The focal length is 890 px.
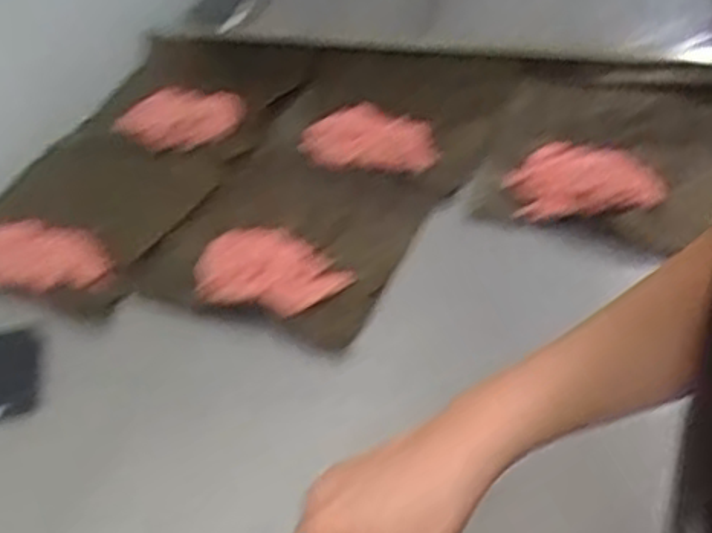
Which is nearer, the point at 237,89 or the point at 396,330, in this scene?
the point at 396,330

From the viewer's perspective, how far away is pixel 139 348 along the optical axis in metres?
0.67

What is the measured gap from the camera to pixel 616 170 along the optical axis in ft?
2.33

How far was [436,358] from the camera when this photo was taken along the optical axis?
660 mm

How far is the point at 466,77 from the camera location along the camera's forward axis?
2.771 ft

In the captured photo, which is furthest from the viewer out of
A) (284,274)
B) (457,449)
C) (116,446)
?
(284,274)

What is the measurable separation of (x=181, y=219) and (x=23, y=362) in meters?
0.18

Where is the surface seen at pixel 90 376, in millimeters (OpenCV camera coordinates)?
(-197, 82, 663)

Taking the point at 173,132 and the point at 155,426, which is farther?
the point at 173,132

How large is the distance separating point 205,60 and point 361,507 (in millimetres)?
579

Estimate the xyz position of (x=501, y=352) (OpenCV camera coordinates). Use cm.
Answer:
(11.0, 6.5, 67.4)

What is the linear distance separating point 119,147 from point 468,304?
371 millimetres

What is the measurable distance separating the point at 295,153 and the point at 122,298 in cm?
20.8

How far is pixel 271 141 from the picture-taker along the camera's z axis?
820 millimetres

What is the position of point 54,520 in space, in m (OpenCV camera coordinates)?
(-0.195, 0.164, 0.576)

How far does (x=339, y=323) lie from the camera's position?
0.67m

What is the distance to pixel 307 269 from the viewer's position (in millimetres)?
698

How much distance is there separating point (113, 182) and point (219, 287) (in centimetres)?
18.9

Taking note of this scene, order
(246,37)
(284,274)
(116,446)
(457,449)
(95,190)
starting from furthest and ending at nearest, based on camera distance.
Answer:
(246,37)
(95,190)
(284,274)
(116,446)
(457,449)

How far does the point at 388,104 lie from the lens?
81.2 centimetres

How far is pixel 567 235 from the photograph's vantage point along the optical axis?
0.70 m

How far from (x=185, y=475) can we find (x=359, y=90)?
38.8cm

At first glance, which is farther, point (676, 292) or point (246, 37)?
point (246, 37)
